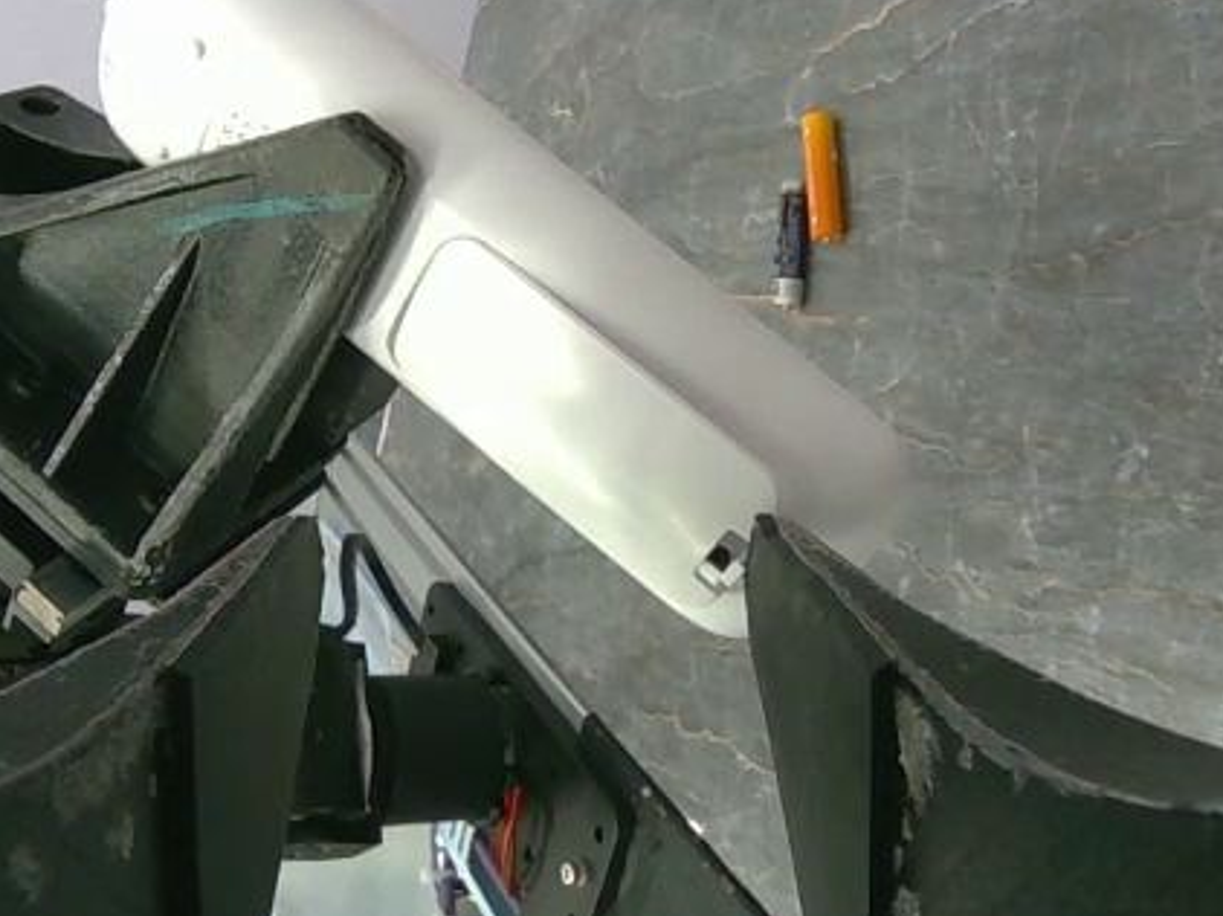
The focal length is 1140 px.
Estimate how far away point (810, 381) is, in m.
0.159
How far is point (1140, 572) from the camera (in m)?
0.263
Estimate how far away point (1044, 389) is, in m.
0.292
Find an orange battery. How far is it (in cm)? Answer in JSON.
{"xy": [818, 126], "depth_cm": 36.7}
